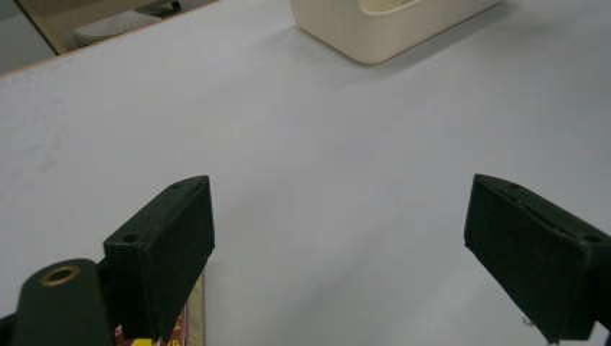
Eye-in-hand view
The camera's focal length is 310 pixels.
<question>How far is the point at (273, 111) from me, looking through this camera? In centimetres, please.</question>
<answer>25.2</answer>
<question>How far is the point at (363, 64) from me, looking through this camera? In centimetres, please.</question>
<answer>28.3</answer>
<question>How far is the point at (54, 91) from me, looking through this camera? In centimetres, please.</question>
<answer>30.4</answer>
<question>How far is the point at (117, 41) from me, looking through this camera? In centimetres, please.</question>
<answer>36.3</answer>
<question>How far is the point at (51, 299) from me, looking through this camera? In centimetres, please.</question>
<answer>5.5</answer>
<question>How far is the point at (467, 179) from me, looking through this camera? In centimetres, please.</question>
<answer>19.1</answer>
